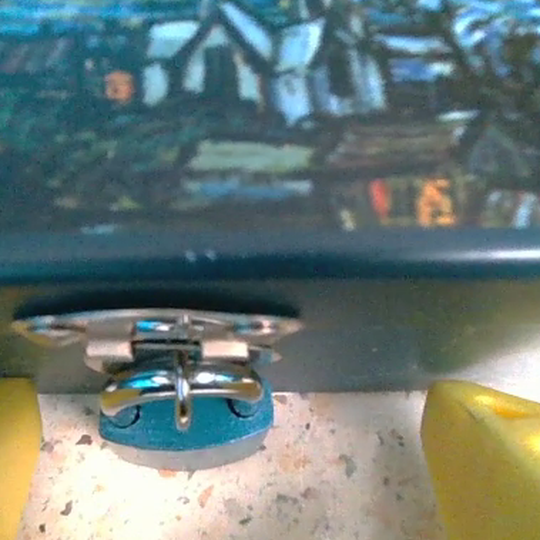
| gap fingertips the hasp seen at (154,331) | 1.4 inches |
| pre-approach fingertip alignment for the small silver padlock seen at (184,403) | left: 0.2 inches, up: 0.6 inches |
